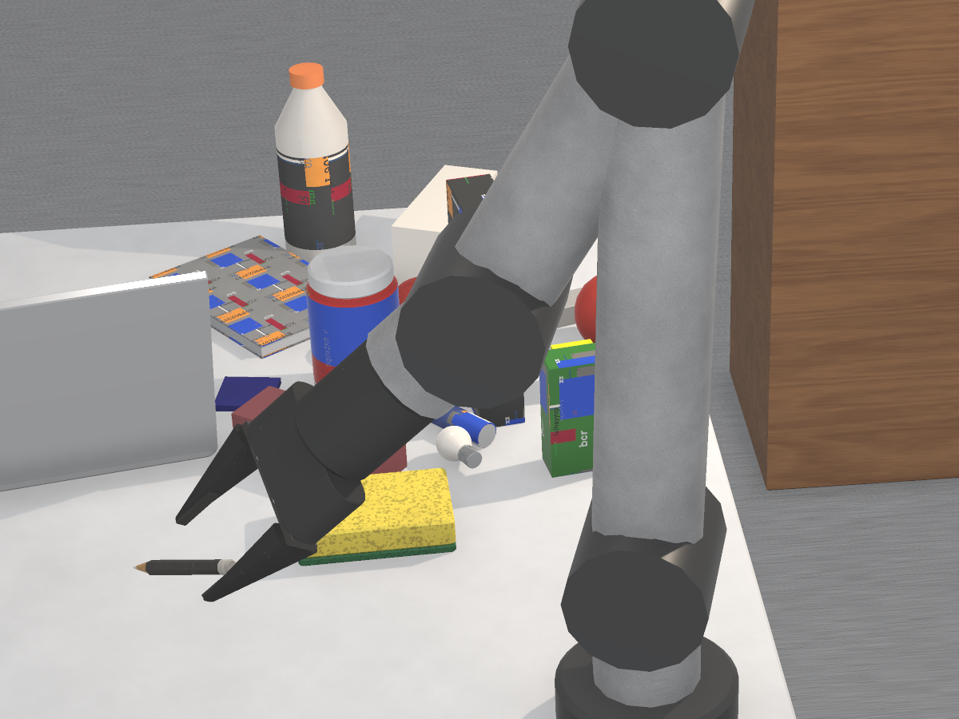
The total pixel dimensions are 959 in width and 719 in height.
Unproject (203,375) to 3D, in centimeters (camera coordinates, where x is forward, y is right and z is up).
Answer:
(166.0, -20.5, -1.2)

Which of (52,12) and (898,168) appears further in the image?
(52,12)

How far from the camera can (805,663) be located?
2836 mm

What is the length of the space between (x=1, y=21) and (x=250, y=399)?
3.385m

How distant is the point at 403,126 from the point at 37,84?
2.707 feet

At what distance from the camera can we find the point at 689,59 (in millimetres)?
1160

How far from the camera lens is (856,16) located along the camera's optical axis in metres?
2.839

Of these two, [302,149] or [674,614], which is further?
[302,149]

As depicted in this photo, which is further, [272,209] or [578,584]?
[272,209]

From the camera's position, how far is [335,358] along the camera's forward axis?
176.5 centimetres

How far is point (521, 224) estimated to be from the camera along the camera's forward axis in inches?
49.82

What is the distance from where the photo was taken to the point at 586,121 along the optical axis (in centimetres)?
121.5

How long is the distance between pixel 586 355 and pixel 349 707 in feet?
1.138

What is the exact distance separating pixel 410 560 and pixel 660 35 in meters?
0.565

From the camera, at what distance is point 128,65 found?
15.476 feet

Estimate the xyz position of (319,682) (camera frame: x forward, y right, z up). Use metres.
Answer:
(1.486, -0.106, -0.215)

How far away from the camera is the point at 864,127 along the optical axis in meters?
2.915
